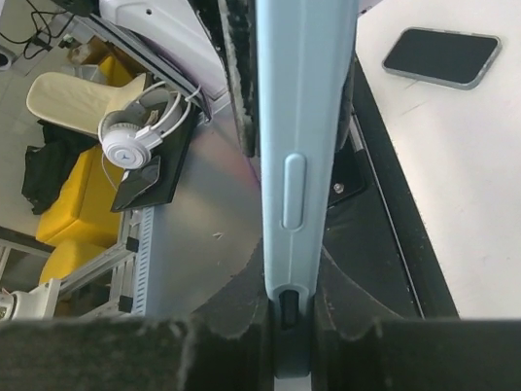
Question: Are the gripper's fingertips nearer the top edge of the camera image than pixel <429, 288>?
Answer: Yes.

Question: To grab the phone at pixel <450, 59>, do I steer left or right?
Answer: Right.

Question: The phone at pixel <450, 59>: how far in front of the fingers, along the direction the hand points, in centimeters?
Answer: 37.3 cm.

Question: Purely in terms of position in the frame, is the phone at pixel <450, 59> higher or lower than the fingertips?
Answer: Higher.

